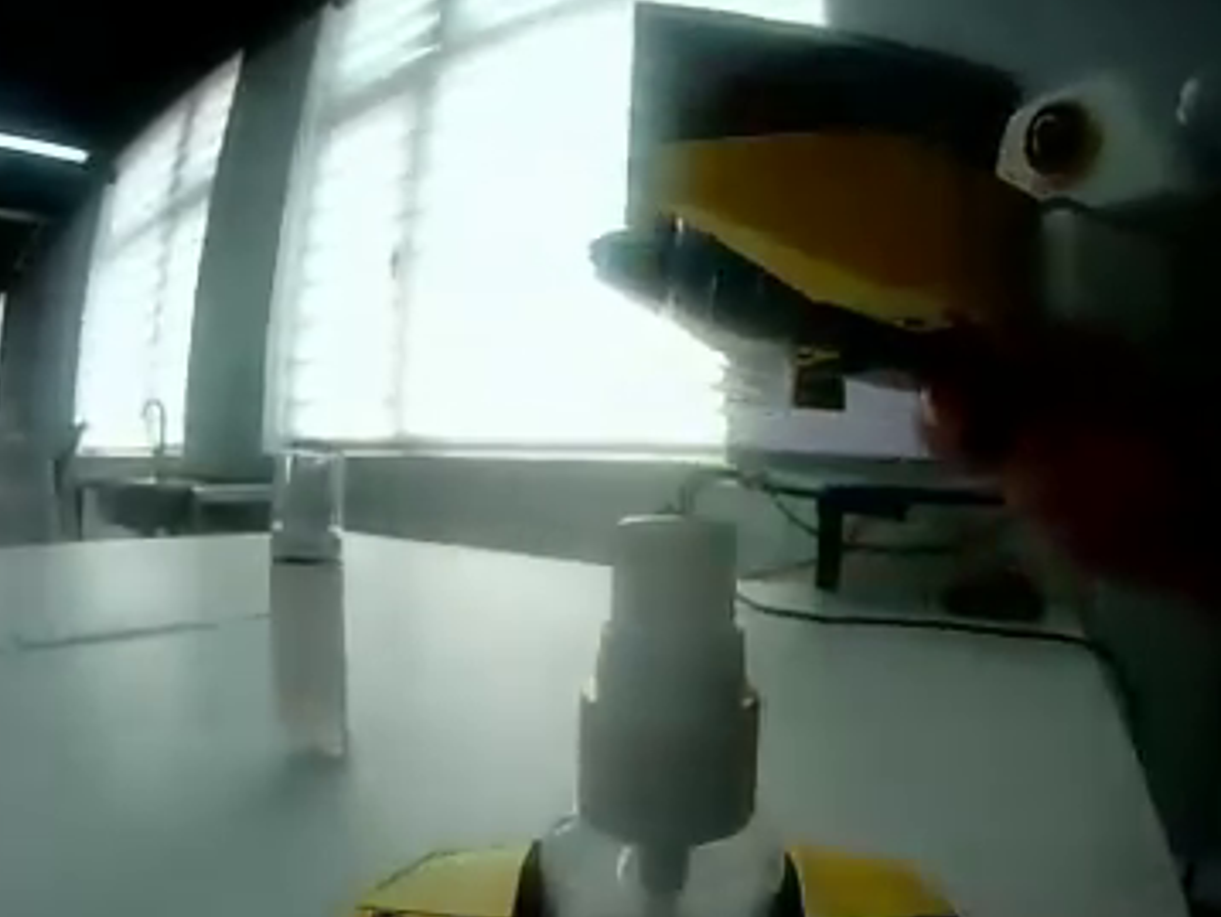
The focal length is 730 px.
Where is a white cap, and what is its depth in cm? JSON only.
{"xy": [673, 710], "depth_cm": 8.8}
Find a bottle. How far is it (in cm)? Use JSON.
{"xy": [308, 482], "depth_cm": 26.1}
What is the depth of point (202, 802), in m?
0.216
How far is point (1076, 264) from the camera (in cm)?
10.1
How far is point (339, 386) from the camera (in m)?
2.014
